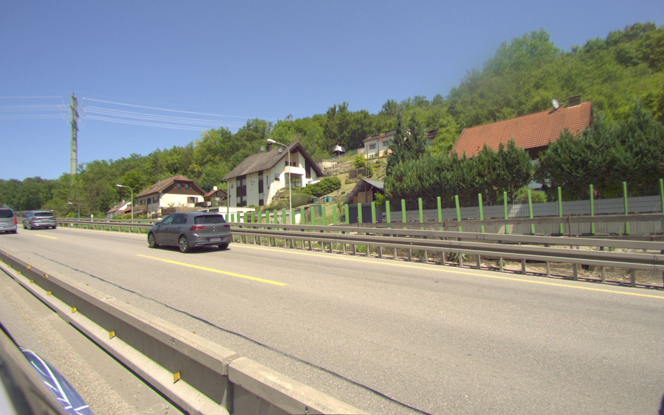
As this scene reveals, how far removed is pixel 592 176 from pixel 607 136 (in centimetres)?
177

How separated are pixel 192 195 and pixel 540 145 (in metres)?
62.8

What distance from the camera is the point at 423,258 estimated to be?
989 cm

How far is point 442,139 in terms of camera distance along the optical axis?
5684cm

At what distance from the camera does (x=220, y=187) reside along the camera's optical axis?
252 feet

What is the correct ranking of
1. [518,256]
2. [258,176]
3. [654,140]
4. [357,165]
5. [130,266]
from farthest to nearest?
[357,165], [258,176], [654,140], [130,266], [518,256]

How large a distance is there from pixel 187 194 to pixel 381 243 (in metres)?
67.2

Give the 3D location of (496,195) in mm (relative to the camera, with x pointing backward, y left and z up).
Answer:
(-17821, -8753, 559)

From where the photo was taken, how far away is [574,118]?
89.0 feet

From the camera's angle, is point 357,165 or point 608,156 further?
point 357,165

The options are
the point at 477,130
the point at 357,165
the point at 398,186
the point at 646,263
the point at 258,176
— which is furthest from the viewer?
the point at 357,165

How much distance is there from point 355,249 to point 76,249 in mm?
11821

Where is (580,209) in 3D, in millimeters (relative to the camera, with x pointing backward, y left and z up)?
(-15238, -11179, -135)

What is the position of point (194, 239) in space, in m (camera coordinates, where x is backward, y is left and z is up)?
(-11.61, 4.45, -1.07)

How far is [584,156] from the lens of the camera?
47.0ft

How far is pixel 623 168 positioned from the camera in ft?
44.4

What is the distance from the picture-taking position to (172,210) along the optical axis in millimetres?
59144

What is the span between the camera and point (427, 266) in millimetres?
9356

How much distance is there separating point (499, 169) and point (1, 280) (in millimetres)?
18501

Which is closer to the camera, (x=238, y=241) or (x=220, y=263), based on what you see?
(x=220, y=263)

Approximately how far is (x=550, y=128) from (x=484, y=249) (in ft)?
81.3

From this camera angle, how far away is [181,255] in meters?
11.8
